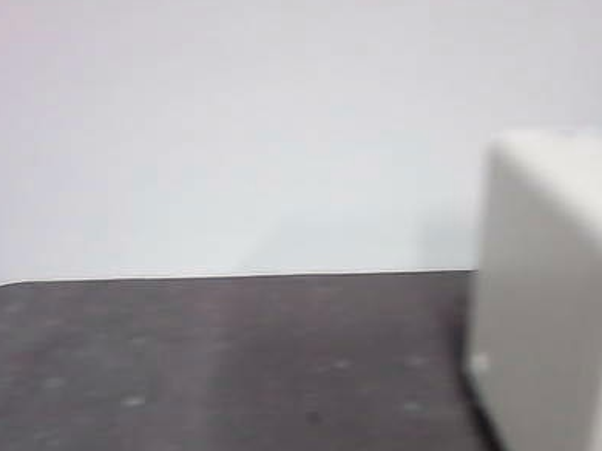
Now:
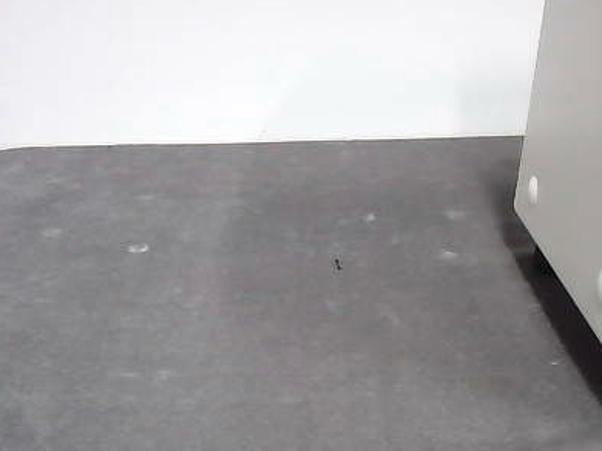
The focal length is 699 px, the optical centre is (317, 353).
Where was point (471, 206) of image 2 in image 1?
[433, 352]
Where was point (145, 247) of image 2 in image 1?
[140, 399]
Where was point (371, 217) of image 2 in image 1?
[343, 363]
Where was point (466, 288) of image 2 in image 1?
[428, 445]
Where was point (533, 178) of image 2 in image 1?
[483, 354]
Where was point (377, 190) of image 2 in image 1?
[349, 333]
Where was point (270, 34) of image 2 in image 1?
[252, 187]
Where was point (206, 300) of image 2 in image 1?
out of view
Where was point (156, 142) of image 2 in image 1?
[147, 277]
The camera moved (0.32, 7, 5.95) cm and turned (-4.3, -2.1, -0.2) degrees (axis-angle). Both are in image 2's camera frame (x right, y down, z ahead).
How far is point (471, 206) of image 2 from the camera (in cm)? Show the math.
Match in image 1: (433, 352)
Lens distortion: small
Without the rotation = (433, 352) rotated by (4.3, 2.1, 0.2) degrees = (460, 300)
Disparity in y = 300 − 206 = 94 px
Pixels from centre = 300 − 353 = -53 px
Depth = (focal length × move down − pixels from centre × move ahead) ÷ disparity = (699 × 7 − (-53) × 5.95) ÷ 94 = (4893 − (-315.35)) ÷ 94 = 5208.35 ÷ 94 = 55.4 cm
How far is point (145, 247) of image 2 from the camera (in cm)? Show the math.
Match in image 1: (140, 399)
Lens distortion: small
Without the rotation = (140, 399) rotated by (4.3, 2.1, 0.2) degrees = (167, 346)
Disparity in y = 346 − 247 = 99 px
Pixels from centre = 346 − 353 = -7 px
Depth = (focal length × move down − pixels from centre × move ahead) ÷ disparity = (699 × 7 − (-7) × 5.95) ÷ 99 = (4893 − (-41.65)) ÷ 99 = 4934.65 ÷ 99 = 49.8 cm
